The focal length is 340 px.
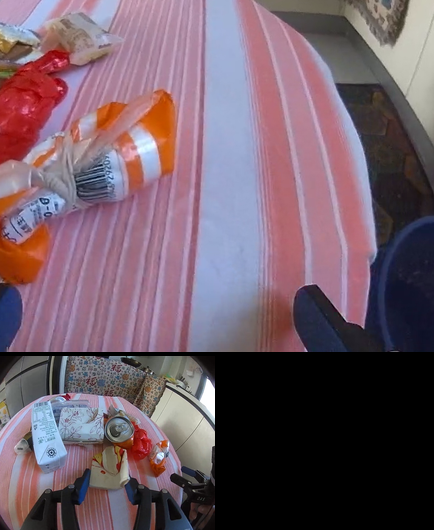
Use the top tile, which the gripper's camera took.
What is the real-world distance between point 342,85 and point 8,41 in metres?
0.962

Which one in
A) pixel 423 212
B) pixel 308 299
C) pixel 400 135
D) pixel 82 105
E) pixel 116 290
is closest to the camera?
pixel 308 299

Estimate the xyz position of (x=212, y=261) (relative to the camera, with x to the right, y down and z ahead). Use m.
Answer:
(-0.001, 0.034, 0.134)

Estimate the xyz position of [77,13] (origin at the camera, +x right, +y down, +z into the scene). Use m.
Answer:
(-0.113, -0.141, 0.249)

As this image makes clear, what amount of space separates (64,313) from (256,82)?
163 millimetres

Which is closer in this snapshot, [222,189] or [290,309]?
[290,309]

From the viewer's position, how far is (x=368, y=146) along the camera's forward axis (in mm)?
822

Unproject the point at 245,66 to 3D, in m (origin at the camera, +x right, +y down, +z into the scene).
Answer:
(0.020, -0.070, 0.212)

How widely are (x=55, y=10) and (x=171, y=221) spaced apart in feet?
0.910

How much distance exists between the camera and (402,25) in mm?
742

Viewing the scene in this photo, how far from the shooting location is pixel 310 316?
10.1cm

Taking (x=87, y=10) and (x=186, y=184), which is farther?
(x=87, y=10)

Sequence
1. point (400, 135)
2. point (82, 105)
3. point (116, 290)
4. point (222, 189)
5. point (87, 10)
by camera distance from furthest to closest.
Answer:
point (400, 135), point (87, 10), point (82, 105), point (222, 189), point (116, 290)

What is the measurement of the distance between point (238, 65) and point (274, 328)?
159 millimetres

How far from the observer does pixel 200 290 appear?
0.126 meters

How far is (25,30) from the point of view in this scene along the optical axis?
0.223 meters

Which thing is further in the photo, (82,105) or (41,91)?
(82,105)

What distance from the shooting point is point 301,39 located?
0.244 metres

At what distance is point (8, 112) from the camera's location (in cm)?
14.4

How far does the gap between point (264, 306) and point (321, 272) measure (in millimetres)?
29

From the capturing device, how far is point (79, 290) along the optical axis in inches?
4.88

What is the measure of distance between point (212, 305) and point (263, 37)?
193 millimetres

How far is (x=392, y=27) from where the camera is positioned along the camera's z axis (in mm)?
766
